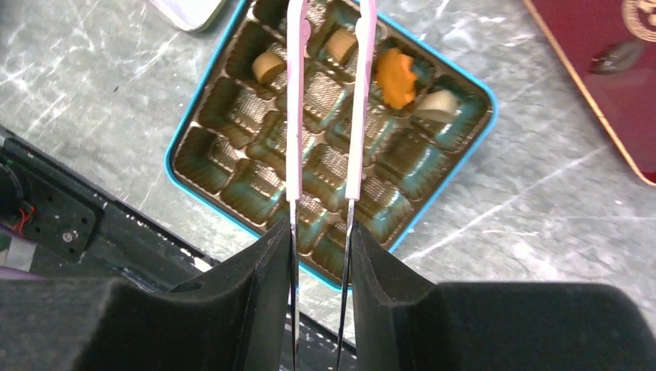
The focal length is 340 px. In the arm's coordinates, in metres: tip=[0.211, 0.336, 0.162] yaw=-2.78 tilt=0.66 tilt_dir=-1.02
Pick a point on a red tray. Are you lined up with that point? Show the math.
Red tray: pixel (584, 25)
Going straight down, the gripper lands at: (354, 166)
Offset right in the image: about 0.170 m
Offset up in the image: about 0.110 m
Image right, in the arm's axes = (cos(yaw), sin(yaw)) = (cos(-2.78), sin(-2.78)) = (-0.935, -0.354)
Image up, in the arm's axes = (-sin(yaw), cos(yaw)) = (0.354, -0.935)
Move = offset right * image right + offset up * image up = 0.170 * (-0.935, -0.354) + 0.110 * (0.354, -0.935) = (-0.120, -0.163) m
New position = tip + move = (0.211, 0.336) + (-0.120, -0.163) = (0.091, 0.173) m
Distance to move = sqrt((-0.120)^2 + (-0.163)^2) = 0.202 m
Lined up (within 0.02 m)? 0.202 >= 0.02, so no
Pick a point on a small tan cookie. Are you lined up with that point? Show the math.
Small tan cookie: pixel (269, 66)
Going straight down, the gripper lands at: (354, 166)
Offset right in the image: about -0.064 m
Offset up in the image: about 0.083 m
Image right, in the arm's axes = (cos(yaw), sin(yaw)) = (cos(-2.78), sin(-2.78)) = (-0.935, -0.354)
Image up, in the arm's axes = (-sin(yaw), cos(yaw)) = (0.354, -0.935)
Move = offset right * image right + offset up * image up = -0.064 * (-0.935, -0.354) + 0.083 * (0.354, -0.935) = (0.089, -0.055) m
New position = tip + move = (0.211, 0.336) + (0.089, -0.055) = (0.300, 0.281) m
Distance to move = sqrt(0.089^2 + (-0.055)^2) = 0.105 m
Lined up (within 0.02 m)? 0.105 >= 0.02, so no
